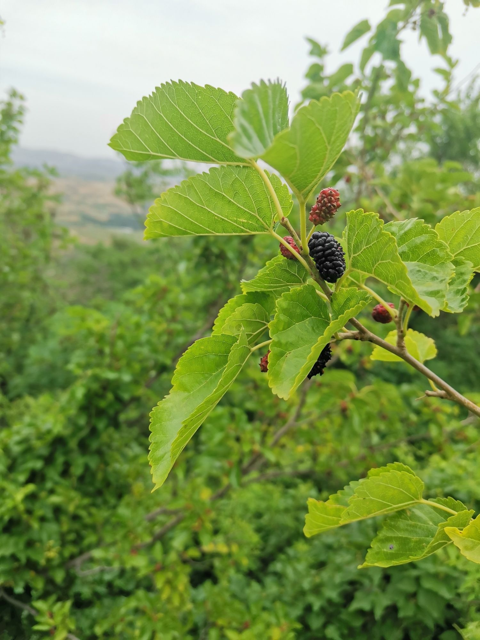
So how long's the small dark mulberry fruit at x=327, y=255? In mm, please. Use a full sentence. Along its longest axis, the small dark mulberry fruit at x=327, y=255 measures 23 millimetres.
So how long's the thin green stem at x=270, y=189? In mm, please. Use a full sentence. Along its longest axis, the thin green stem at x=270, y=189 measures 28 millimetres.
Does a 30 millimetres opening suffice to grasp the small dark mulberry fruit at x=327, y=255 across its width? Yes
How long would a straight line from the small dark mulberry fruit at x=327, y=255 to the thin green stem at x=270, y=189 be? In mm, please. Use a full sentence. As the crow flies, the small dark mulberry fruit at x=327, y=255 to the thin green stem at x=270, y=189 is 37 millimetres.
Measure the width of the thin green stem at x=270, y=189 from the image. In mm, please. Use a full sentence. The thin green stem at x=270, y=189 is roughly 2 millimetres across.
